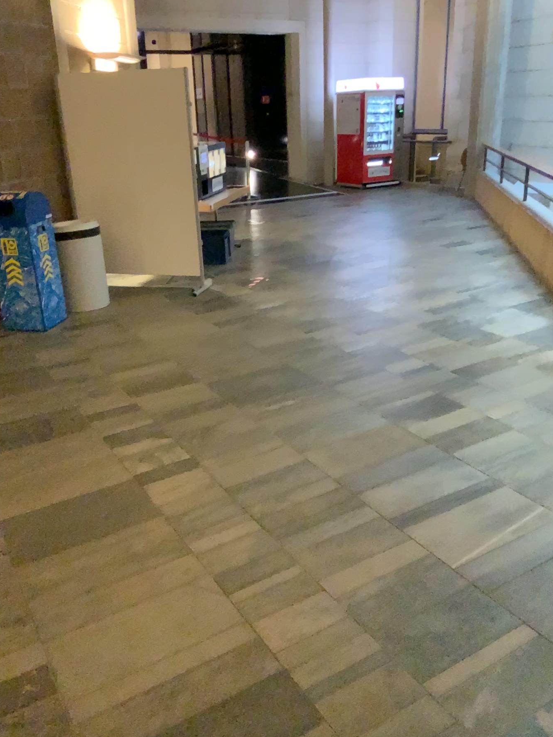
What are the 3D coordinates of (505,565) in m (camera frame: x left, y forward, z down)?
(-0.84, 2.40, 0.72)

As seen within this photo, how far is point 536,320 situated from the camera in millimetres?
4926

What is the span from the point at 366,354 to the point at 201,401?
1.23 m

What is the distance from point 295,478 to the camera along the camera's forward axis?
303 centimetres

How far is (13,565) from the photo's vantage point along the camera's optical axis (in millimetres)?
2507

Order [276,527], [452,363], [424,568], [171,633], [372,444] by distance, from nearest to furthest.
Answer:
[171,633] → [424,568] → [276,527] → [372,444] → [452,363]

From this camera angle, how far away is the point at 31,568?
249cm

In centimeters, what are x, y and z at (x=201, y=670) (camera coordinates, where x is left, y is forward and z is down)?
(23, 201, 92)

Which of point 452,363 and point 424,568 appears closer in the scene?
point 424,568

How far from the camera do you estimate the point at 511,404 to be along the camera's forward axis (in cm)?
364

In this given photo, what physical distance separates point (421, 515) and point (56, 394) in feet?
7.80

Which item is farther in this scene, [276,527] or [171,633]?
[276,527]

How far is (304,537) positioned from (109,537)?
2.58 ft

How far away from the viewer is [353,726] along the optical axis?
1816 millimetres

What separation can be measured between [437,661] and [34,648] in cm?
127

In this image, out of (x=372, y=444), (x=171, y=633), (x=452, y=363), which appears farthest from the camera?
(x=452, y=363)

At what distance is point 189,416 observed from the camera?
3.67 metres

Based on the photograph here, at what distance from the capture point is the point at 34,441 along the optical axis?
3.45 meters

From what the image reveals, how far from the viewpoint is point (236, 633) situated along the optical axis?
2147mm

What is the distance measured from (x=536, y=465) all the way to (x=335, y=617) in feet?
4.49

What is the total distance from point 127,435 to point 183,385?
0.68 metres

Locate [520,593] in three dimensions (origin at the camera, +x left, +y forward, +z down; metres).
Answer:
(-0.84, 2.26, 0.77)

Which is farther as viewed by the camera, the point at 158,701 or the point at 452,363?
the point at 452,363
